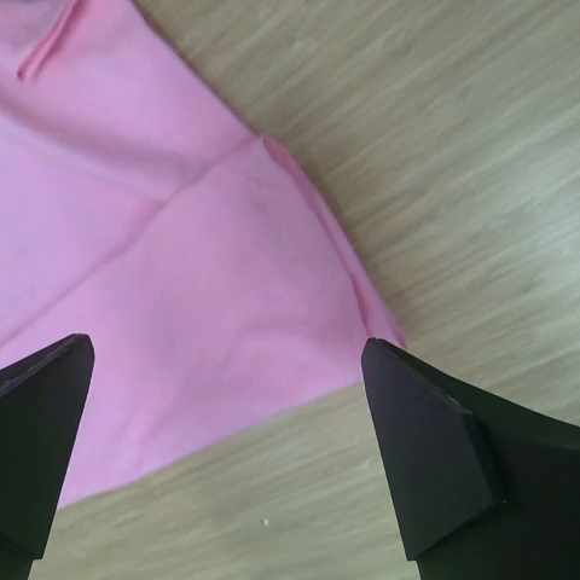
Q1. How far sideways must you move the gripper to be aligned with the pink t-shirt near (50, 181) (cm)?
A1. The lateral move that lines the hand up with the pink t-shirt is 11.3 centimetres left.

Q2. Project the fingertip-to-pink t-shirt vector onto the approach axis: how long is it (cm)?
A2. The remaining forward travel before the fingers are even with the pink t-shirt is 16.0 centimetres.

